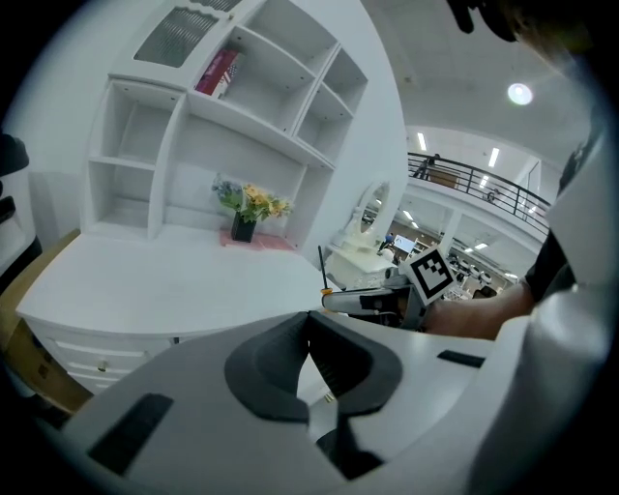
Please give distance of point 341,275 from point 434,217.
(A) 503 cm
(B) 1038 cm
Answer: (A)
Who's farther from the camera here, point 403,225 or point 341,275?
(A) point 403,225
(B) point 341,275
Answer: (A)
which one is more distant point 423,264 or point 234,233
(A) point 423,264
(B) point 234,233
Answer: (B)
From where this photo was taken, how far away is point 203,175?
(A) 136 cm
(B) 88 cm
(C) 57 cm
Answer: (C)
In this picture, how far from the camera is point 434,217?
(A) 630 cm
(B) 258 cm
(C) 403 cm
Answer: (C)
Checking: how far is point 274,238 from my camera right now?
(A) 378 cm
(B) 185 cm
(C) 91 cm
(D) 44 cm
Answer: (C)
